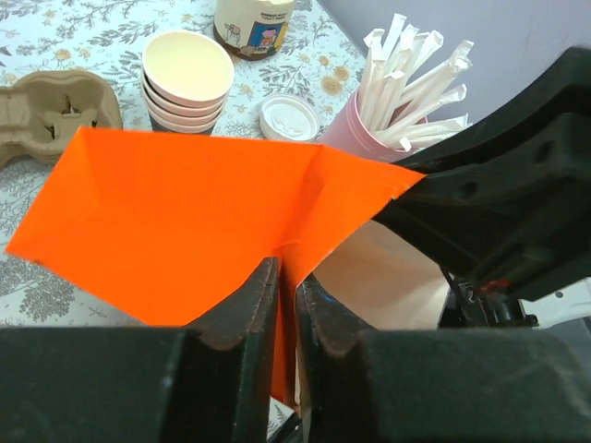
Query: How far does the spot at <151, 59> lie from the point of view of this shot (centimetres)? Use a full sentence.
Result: From the viewpoint of this photo, the spot at <151, 59> is 35 centimetres away.
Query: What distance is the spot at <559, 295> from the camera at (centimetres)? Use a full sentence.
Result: The spot at <559, 295> appears at a camera distance of 39 centimetres.
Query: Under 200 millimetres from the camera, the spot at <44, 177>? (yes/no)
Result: No
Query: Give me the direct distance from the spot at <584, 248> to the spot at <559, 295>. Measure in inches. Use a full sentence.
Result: The vector from the spot at <584, 248> to the spot at <559, 295> has a length of 13 inches.
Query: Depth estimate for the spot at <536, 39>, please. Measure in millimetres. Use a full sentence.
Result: From where the picture was taken, the spot at <536, 39> is about 510 millimetres away.
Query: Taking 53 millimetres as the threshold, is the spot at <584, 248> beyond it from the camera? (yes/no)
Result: Yes
